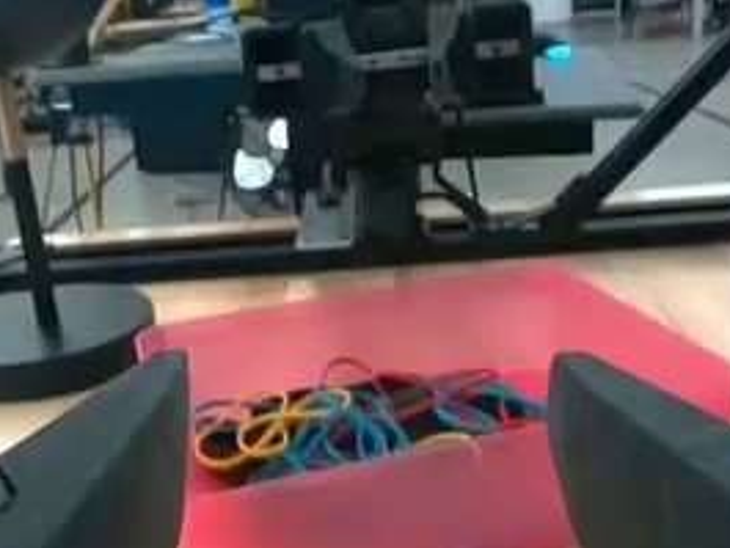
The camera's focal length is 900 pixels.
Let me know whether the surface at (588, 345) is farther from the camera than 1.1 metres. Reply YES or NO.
NO
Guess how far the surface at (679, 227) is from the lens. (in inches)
30.8 inches
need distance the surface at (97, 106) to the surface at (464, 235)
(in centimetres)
66.1 centimetres
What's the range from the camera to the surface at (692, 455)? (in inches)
3.1 inches
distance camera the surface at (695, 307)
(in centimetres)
65.9 centimetres
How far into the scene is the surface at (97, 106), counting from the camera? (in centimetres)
122.4 centimetres
